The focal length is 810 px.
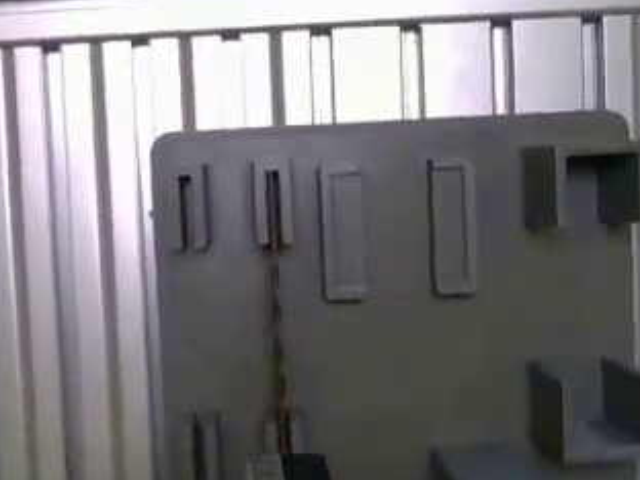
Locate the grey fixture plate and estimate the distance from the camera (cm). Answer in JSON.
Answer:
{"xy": [419, 347], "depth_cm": 36.3}

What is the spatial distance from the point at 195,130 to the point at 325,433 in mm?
145

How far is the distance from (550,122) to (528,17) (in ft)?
0.16

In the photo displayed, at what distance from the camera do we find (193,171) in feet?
1.08

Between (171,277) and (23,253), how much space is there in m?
0.07

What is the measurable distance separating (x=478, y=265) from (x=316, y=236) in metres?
0.07

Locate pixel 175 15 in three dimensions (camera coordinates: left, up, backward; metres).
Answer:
(0.064, 0.099, -0.352)

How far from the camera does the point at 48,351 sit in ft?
1.16

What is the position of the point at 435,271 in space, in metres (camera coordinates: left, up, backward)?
(-0.048, -0.013, -0.357)

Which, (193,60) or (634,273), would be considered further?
(634,273)

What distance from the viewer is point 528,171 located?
357 mm

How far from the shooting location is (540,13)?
369 millimetres

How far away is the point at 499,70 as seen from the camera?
0.37 m

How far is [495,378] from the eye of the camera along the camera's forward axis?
0.37 m

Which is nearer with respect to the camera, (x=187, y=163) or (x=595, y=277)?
(x=187, y=163)

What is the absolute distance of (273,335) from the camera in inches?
14.02

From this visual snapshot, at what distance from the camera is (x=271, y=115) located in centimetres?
35.8

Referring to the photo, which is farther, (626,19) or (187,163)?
(626,19)
